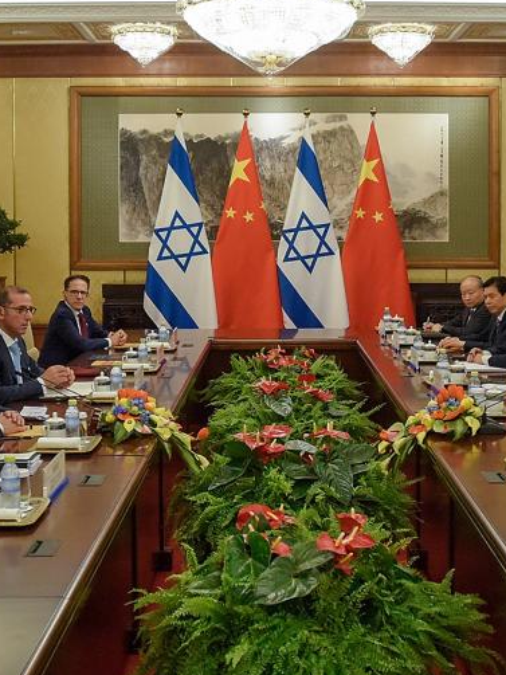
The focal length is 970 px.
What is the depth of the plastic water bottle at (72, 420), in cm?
372.3
